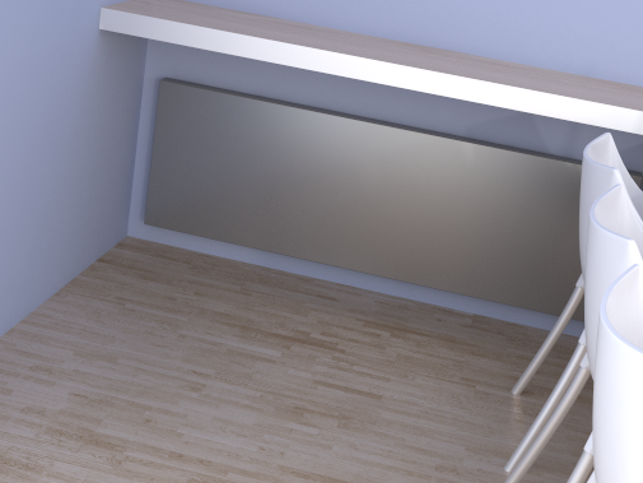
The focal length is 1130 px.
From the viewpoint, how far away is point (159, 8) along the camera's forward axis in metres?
3.47

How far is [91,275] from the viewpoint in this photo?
3585 mm

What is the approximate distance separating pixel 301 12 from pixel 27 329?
135 cm

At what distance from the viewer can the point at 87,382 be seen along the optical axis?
9.47 ft

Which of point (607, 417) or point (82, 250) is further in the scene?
point (82, 250)

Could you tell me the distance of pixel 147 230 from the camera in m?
3.98

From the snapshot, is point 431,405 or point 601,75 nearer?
point 431,405

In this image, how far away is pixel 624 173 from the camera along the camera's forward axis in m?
3.02

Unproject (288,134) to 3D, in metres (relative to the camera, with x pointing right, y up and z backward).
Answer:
(-0.11, 0.35, -3.70)

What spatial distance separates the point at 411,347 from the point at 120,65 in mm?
1267

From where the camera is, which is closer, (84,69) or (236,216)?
(84,69)

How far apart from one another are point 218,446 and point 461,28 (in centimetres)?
161

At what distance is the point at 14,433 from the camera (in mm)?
2585

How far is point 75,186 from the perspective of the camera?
3.40 metres

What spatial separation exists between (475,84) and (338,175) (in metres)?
0.69

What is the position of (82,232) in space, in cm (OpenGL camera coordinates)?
(-75, 3, -353)

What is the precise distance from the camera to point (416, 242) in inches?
146

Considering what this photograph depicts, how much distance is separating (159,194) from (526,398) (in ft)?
4.67

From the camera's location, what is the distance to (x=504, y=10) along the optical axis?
11.6ft

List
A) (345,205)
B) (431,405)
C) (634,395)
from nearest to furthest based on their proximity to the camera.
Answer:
(634,395) < (431,405) < (345,205)

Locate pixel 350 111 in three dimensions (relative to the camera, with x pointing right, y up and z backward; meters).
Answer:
(0.09, 0.42, -3.72)

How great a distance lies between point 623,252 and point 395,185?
1642 mm

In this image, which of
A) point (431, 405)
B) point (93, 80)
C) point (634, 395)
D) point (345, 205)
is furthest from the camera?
point (345, 205)
